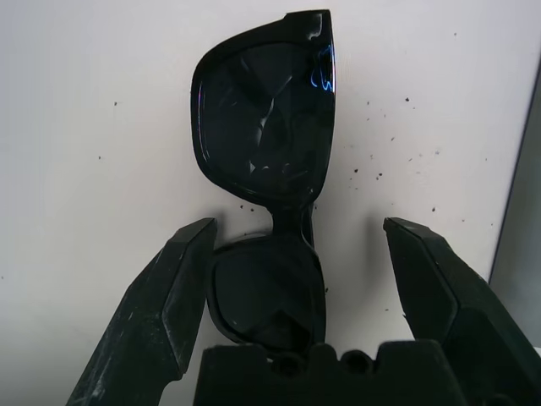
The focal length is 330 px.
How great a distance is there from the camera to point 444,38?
0.389 feet

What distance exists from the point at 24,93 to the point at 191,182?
0.202ft

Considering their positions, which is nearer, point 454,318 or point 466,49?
point 454,318

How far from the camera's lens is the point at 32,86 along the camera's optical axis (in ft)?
0.356

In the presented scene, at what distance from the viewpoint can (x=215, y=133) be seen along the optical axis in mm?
118

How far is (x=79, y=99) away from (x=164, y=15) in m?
0.040

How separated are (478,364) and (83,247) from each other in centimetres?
13.3

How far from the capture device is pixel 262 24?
0.110 meters

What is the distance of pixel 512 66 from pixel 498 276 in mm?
93

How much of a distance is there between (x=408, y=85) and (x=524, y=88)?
0.048 metres

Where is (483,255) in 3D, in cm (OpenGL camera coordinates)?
(10.0, -2.4, -15.2)

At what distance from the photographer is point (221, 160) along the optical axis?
0.120 metres

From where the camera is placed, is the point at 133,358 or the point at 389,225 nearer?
the point at 133,358

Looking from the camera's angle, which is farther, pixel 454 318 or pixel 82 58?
pixel 82 58

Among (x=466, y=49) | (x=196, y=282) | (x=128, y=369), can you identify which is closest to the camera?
(x=128, y=369)

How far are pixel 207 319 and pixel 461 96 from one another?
136 millimetres

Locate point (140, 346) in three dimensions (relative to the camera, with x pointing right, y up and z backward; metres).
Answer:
(-0.028, -0.031, -0.072)

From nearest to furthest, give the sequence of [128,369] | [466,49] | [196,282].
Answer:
1. [128,369]
2. [196,282]
3. [466,49]

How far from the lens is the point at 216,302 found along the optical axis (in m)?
0.136

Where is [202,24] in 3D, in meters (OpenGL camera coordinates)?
(-0.021, 0.059, -0.108)

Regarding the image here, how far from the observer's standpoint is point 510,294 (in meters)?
0.151

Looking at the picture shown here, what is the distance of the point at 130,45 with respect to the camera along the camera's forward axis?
10.8 cm

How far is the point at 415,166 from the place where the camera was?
0.133 m
